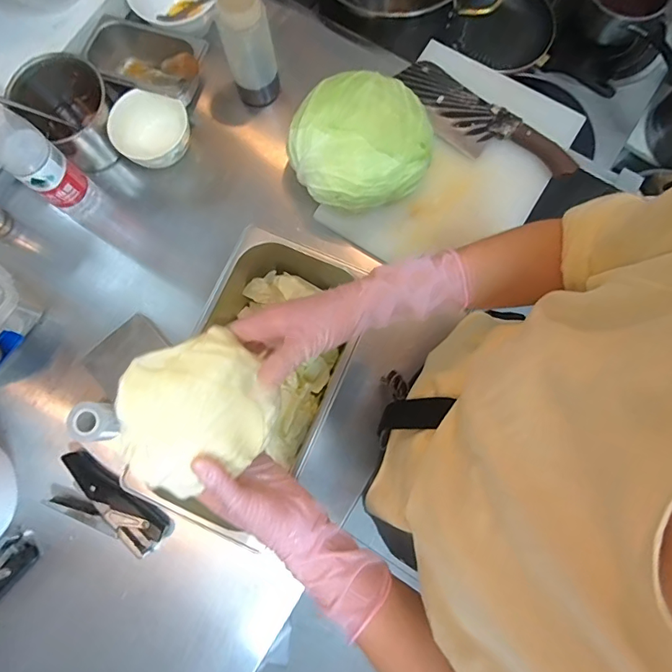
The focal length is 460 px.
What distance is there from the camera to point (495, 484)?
28.9cm

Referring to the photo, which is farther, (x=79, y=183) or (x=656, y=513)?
(x=79, y=183)

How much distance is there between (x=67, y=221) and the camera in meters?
0.779

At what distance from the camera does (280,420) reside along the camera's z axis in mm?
550

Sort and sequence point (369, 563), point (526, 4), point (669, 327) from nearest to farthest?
point (669, 327), point (369, 563), point (526, 4)

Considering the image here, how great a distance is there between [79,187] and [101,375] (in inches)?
10.71

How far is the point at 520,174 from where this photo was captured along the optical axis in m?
0.678

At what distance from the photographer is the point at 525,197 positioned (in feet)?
2.209

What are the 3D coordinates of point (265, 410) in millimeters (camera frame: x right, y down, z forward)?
(-61, 64, 397)

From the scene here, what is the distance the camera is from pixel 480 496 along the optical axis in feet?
0.964

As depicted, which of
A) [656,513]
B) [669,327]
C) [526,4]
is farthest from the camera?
[526,4]

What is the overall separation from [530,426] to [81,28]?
85.1 cm

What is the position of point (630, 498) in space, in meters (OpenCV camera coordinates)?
(0.140, 0.077, 0.219)

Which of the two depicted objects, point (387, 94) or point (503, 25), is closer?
point (387, 94)

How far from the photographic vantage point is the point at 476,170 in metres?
0.677

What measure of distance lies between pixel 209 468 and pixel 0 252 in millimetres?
625

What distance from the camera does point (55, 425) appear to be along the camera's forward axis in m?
0.717

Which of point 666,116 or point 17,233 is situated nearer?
point 17,233

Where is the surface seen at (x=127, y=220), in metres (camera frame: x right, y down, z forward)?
(-0.369, -0.205, 0.816)

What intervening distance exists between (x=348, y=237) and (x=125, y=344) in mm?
354

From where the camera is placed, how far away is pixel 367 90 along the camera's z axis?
60.2 centimetres

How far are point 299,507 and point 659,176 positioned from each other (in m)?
1.338

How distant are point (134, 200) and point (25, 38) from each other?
26.7 cm
